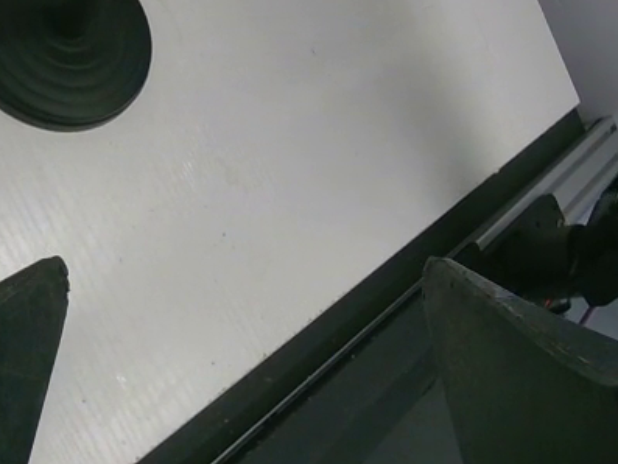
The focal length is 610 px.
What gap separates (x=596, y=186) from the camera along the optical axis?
28.65 inches

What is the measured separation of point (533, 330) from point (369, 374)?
362 millimetres

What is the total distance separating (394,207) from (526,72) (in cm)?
28.3

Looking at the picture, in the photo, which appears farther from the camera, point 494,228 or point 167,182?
point 494,228

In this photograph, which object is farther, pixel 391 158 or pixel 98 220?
pixel 391 158

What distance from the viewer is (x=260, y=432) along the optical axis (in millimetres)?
390

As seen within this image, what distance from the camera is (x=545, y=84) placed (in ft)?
2.273

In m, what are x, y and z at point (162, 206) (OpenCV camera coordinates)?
(-0.089, -0.016, 0.364)

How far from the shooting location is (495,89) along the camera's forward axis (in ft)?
2.051

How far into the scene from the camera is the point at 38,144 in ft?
1.048

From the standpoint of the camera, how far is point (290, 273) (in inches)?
16.56

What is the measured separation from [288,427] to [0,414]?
12.19 inches

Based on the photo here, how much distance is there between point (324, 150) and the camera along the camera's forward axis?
45.9 centimetres

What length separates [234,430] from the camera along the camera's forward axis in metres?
0.378

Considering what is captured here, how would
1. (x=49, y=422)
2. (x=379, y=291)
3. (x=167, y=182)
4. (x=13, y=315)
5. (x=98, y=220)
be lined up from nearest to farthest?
1. (x=13, y=315)
2. (x=49, y=422)
3. (x=98, y=220)
4. (x=167, y=182)
5. (x=379, y=291)

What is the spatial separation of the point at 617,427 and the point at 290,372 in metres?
0.347

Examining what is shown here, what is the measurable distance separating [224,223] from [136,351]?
0.324 feet

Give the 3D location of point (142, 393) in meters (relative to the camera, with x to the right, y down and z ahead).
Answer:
(-0.094, 0.090, 0.340)

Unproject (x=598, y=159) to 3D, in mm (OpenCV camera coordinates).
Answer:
(337, -86, 742)

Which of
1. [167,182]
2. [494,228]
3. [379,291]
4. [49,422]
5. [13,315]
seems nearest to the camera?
[13,315]

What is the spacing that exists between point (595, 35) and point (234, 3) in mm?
507

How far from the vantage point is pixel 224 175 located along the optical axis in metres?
0.397

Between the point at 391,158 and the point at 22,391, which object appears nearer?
the point at 22,391
